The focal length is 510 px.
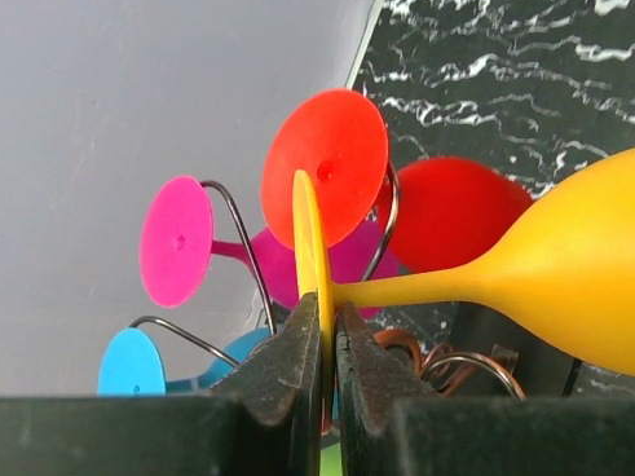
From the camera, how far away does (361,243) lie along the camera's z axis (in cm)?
35.6

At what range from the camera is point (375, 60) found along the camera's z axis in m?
0.666

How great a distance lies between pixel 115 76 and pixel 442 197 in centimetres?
40.3

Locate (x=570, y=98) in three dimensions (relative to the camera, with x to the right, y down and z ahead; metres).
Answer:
(0.250, -0.137, 0.489)

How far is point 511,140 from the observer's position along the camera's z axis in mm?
523

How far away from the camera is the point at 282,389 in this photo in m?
0.081

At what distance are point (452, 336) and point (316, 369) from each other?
454mm

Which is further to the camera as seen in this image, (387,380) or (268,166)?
(268,166)

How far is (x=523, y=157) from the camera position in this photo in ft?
1.680

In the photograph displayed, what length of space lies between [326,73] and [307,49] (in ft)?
0.144

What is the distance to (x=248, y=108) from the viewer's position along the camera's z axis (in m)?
0.638

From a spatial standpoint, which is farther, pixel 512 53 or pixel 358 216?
pixel 512 53

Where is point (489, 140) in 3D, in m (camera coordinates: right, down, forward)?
(0.185, -0.105, 0.540)

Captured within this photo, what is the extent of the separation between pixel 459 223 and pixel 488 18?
38.9 centimetres

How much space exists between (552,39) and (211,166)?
1.335 feet

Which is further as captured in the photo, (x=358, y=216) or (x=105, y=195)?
(x=105, y=195)

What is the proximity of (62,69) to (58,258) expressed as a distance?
0.195 m

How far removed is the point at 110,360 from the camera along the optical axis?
315 millimetres

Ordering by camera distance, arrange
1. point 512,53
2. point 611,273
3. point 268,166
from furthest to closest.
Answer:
point 512,53 > point 268,166 > point 611,273

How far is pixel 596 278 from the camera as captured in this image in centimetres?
13.5

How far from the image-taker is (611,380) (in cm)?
42.6

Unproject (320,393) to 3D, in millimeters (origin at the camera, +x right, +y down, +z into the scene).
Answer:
(1, 31, 101)

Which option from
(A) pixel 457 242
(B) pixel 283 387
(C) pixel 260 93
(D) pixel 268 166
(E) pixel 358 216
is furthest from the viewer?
(C) pixel 260 93
